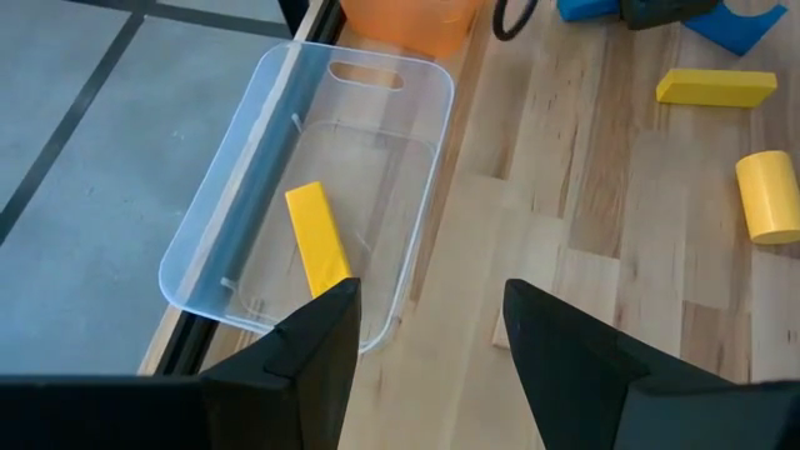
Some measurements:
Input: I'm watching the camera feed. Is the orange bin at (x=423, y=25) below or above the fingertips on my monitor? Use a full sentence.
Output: The orange bin at (x=423, y=25) appears above the fingertips in the camera image.
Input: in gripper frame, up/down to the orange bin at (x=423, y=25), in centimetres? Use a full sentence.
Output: For the arm to point straight at the orange bin, its up/down shift in the gripper's own frame is 10.1 cm up.
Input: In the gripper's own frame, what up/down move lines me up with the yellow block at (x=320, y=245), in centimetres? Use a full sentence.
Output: The up/down offset of the yellow block at (x=320, y=245) from the tool axis, in the end effector's frame, is 5.8 cm down.
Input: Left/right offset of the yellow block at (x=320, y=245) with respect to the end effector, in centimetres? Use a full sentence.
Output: The off-center distance of the yellow block at (x=320, y=245) from the gripper centerline is 7.1 cm left.
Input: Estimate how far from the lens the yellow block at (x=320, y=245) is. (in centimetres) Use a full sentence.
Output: The yellow block at (x=320, y=245) is at a depth of 29.7 cm.
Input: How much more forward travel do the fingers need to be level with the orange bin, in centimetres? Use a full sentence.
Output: The approach-axis offset between the TCP and the orange bin is 29.0 cm.
